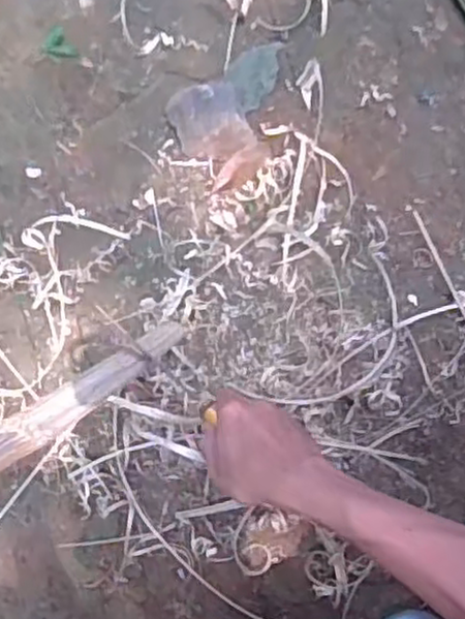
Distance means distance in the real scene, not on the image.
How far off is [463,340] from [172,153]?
374 millimetres

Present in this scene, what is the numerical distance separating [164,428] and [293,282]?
0.686 ft

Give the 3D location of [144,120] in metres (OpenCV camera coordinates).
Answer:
(-0.095, -0.198, 0.868)

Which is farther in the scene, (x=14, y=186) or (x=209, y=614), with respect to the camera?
(x=14, y=186)

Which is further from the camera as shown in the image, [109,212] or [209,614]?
[109,212]

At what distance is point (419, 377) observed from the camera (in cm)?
76.4

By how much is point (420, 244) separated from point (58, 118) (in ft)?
1.384

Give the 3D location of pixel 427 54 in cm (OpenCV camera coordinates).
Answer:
(21.5, -27.0, 86.8)

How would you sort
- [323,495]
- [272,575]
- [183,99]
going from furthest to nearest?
[183,99] > [272,575] > [323,495]

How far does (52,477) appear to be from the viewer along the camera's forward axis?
2.492 ft

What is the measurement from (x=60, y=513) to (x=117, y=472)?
7.6 cm

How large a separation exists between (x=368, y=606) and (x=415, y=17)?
2.107 feet

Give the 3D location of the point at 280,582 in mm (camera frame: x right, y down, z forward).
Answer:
(48, 278, 710)

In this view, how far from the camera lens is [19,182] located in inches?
34.11

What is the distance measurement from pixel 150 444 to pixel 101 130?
35.5cm

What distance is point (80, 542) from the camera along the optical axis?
0.746m

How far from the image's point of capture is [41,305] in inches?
31.67

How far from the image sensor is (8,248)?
32.34 inches

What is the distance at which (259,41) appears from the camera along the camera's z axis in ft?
2.891

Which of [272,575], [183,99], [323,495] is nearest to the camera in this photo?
[323,495]

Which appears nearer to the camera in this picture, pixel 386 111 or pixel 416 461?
pixel 416 461

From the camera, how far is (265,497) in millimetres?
499

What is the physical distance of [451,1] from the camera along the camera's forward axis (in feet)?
2.875
